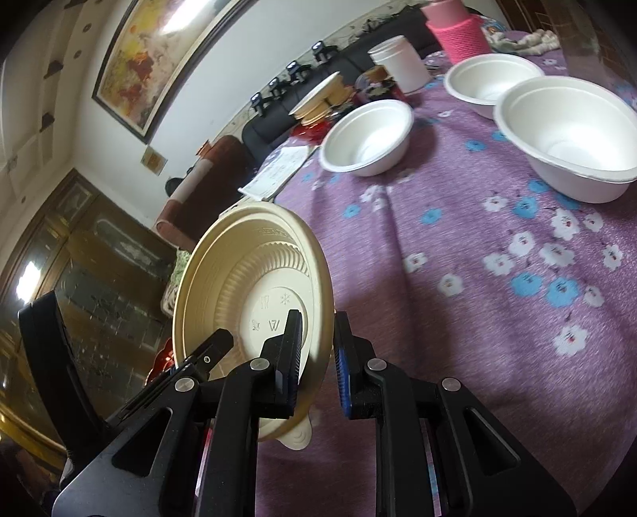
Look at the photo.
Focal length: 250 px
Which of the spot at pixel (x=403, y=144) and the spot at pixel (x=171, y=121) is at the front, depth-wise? the spot at pixel (x=403, y=144)
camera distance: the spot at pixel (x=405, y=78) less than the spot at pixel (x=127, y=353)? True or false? true
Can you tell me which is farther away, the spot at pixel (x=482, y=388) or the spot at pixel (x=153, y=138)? the spot at pixel (x=153, y=138)
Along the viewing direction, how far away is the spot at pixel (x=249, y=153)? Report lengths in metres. 1.62m
